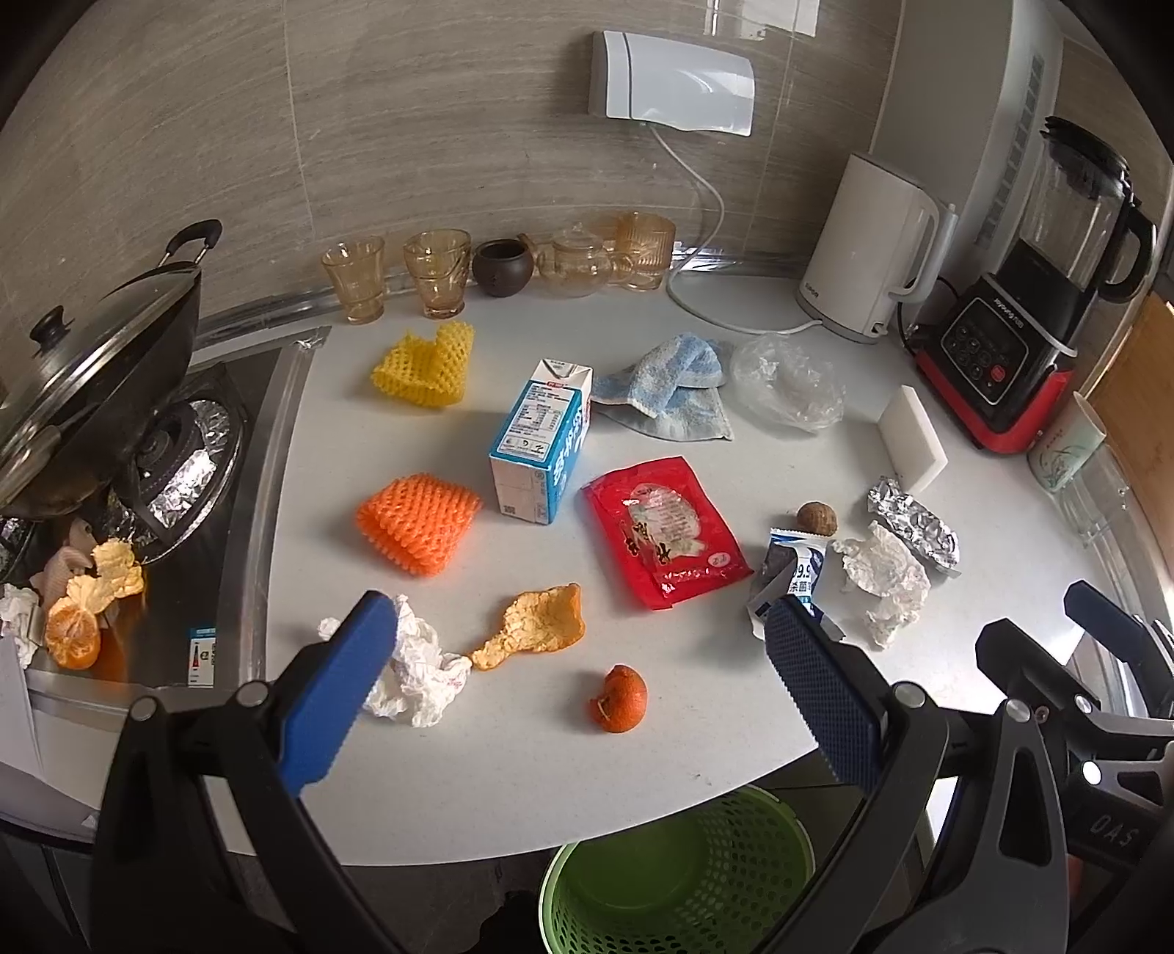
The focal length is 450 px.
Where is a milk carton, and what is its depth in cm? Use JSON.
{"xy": [540, 439], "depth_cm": 28.4}
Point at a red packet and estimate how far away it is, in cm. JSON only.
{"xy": [674, 548], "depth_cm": 31.1}
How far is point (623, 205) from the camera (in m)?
0.501
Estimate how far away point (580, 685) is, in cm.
25.2
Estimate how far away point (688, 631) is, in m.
0.276
